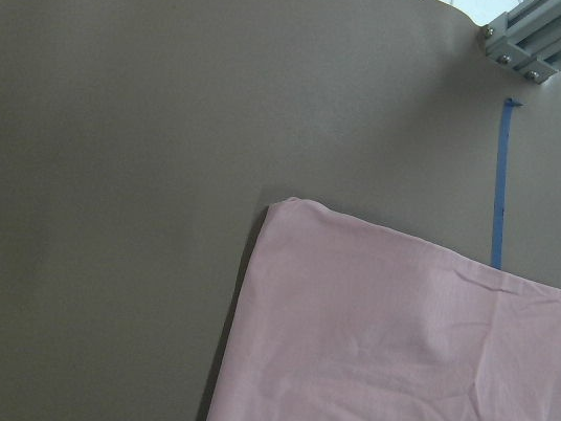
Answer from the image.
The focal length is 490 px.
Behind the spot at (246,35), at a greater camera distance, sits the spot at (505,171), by 2.6 inches.
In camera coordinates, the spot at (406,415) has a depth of 12.0 inches.
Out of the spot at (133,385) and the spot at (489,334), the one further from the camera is the spot at (489,334).
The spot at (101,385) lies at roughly 9.6 inches from the camera.
